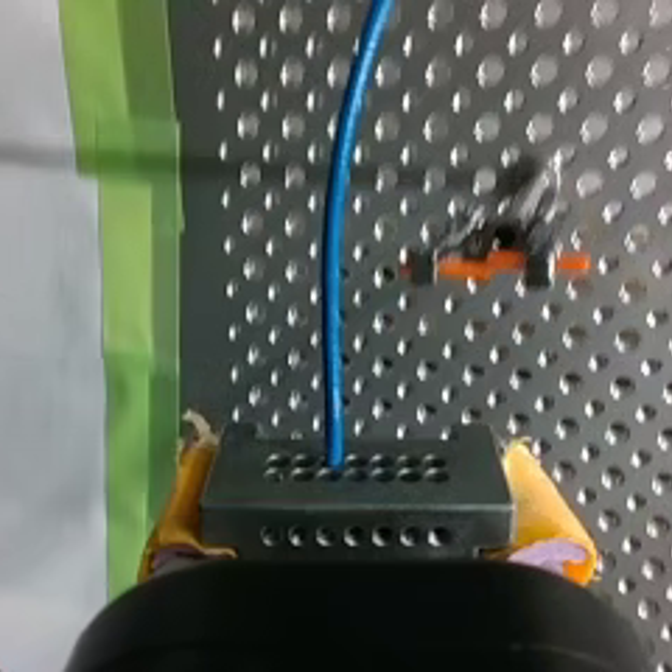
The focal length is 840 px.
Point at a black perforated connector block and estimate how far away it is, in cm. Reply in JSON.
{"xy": [415, 502], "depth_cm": 11.0}
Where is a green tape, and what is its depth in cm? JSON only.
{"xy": [113, 29], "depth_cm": 35.9}
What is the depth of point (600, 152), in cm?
32.1
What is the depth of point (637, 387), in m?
0.345
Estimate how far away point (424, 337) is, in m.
0.363
